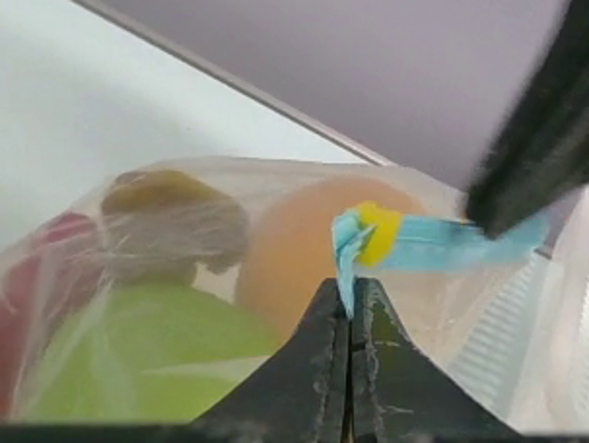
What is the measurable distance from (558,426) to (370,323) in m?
0.235

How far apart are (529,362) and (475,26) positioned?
255mm

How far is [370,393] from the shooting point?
3.59 inches

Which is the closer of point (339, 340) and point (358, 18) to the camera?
point (339, 340)

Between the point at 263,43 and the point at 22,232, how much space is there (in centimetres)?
28.1

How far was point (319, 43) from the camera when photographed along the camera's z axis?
1.946ft

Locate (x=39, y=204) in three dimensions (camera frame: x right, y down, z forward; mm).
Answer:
(-130, -9, 402)

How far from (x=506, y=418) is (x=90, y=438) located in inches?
17.18

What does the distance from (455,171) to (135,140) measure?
29.4cm

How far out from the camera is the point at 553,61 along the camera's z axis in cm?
16.6

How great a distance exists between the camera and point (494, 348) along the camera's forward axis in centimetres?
48.1

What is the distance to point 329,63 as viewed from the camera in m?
0.601

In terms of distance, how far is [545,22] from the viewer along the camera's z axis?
0.552 metres

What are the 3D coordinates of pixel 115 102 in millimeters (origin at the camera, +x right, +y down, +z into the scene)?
(-111, -75, 483)

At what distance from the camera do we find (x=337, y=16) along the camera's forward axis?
1.894ft

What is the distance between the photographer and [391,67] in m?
0.595

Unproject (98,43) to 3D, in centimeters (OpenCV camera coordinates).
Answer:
(-12.9, -11.8, 51.3)

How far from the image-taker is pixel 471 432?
0.079 metres

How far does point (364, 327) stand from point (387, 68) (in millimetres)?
502
